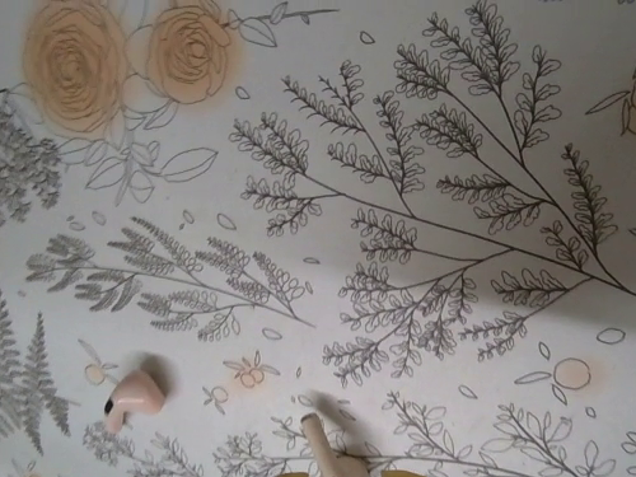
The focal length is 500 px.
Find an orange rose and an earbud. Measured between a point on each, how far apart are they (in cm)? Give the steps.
Orange rose: at (74, 60), depth ≈ 15.3 cm
Earbud: at (136, 394), depth ≈ 16.5 cm
Difference in the image plane ≈ 10.7 cm
Depth difference = 16.5 − 15.3 = 1.2 cm
Total distance = √(difference in the image plane² + depth difference²) = √(10.7² + 1.2²) = 10.8 cm
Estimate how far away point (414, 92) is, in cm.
12.6
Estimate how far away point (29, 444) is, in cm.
20.2
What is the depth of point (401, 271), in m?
0.14
